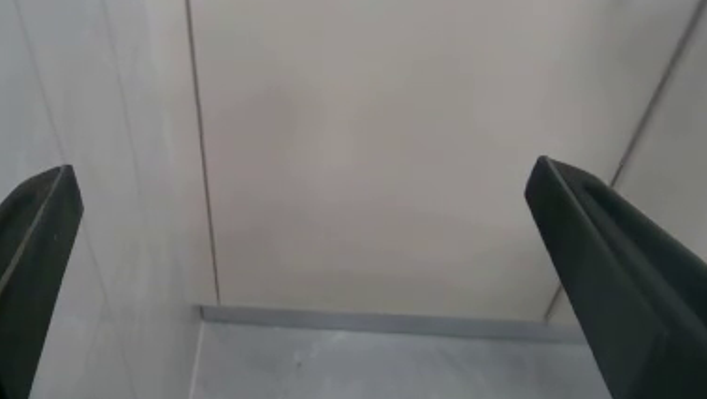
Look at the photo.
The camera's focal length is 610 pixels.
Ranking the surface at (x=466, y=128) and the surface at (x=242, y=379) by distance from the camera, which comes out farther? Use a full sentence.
As for the surface at (x=466, y=128) and the surface at (x=242, y=379), the farther away is the surface at (x=242, y=379).
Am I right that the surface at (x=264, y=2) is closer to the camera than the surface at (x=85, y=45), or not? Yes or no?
No
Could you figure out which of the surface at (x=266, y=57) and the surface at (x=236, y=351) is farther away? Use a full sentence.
Between the surface at (x=266, y=57) and the surface at (x=236, y=351), the object deeper in the scene is the surface at (x=236, y=351).
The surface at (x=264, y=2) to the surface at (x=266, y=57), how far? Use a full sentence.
Measured in 3D, the distance from the surface at (x=264, y=2) to the surface at (x=266, y=57) is 4.7 centimeters.
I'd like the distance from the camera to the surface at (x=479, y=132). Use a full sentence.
The camera sees the surface at (x=479, y=132) at a depth of 57.0 centimeters.
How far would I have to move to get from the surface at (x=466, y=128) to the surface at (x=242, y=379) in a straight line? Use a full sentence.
The segment joining the surface at (x=466, y=128) and the surface at (x=242, y=379) has a length of 43.4 centimeters.
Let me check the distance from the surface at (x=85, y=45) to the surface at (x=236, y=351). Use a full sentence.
The 3D distance between the surface at (x=85, y=45) and the surface at (x=236, y=351) comes to 55.6 centimeters.
